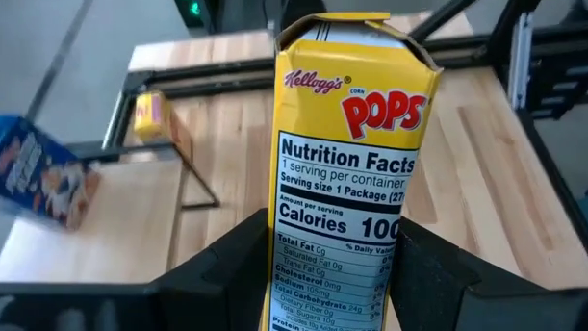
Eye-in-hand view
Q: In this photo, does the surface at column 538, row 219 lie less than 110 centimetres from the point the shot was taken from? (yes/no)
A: yes
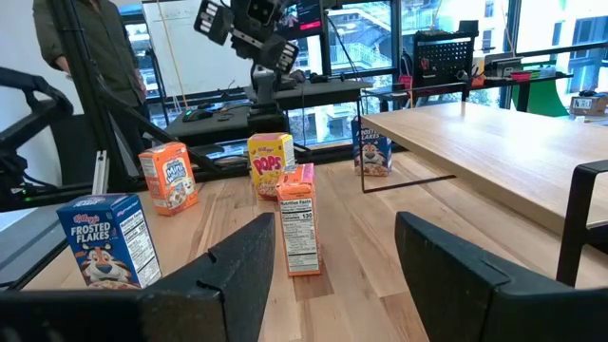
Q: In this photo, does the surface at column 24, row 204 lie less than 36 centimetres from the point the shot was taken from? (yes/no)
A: no
